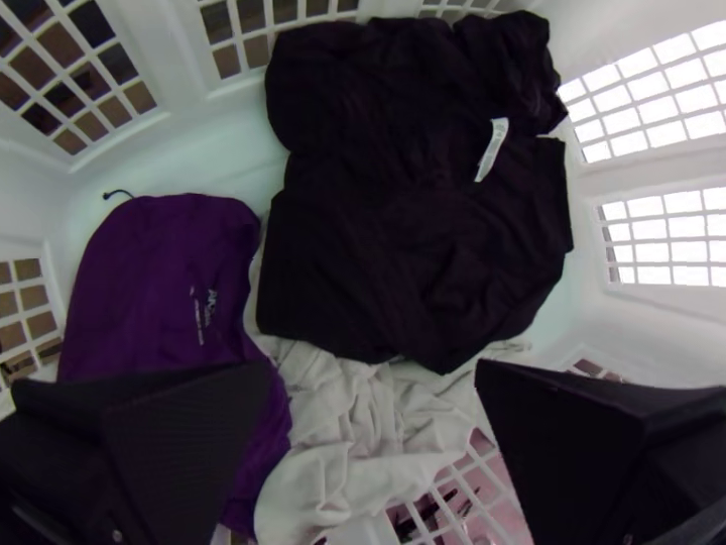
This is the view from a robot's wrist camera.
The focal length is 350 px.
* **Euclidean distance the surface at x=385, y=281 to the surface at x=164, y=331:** 0.148 m.
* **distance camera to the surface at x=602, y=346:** 0.270 m.
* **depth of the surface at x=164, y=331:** 0.199 m.
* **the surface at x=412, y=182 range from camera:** 0.230 m.
